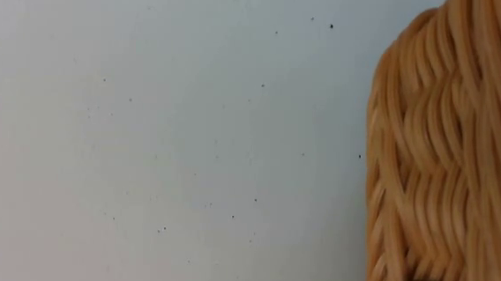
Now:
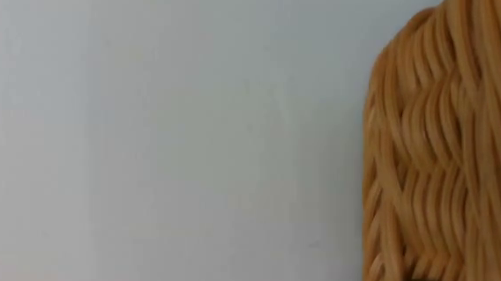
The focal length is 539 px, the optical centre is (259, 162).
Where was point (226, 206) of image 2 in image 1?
[83, 211]
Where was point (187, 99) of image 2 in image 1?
[38, 130]
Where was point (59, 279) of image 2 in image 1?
out of view
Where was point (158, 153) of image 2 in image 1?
[17, 178]
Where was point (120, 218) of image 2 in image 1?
out of view
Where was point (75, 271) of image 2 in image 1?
out of view
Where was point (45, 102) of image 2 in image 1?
out of view
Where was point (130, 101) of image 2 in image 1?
out of view
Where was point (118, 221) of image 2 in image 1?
out of view
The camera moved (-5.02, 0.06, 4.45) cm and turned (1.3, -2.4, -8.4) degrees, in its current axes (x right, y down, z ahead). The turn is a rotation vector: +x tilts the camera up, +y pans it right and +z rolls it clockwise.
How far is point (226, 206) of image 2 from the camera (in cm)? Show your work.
In image 1: (83, 211)
Lens distortion: small
With the camera's turn undone = (83, 211) rotated by (-1.3, 2.4, 8.4) degrees = (101, 198)
Disparity in x = 101 − 226 = -125 px
Pixels from centre = 101 − 259 = -158 px
Depth = (focal length × move right − pixels from centre × move ahead) ÷ disparity = (539 × (-5.02) − (-158) × 4.45) ÷ (-125) = (-2705.78 − (-703.1)) ÷ (-125) = -2002.68 ÷ (-125) = 16.0 cm
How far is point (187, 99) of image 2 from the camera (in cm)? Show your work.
In image 1: (38, 130)
Lens distortion: small
With the camera's turn undone = (38, 130) rotated by (-1.3, 2.4, 8.4) degrees = (70, 113)
Disparity in x = 70 − 187 = -117 px
Pixels from centre = 70 − 259 = -189 px
Depth = (focal length × move right − pixels from centre × move ahead) ÷ disparity = (539 × (-5.02) − (-189) × 4.45) ÷ (-117) = (-2705.78 − (-841.05)) ÷ (-117) = -1864.73 ÷ (-117) = 15.9 cm
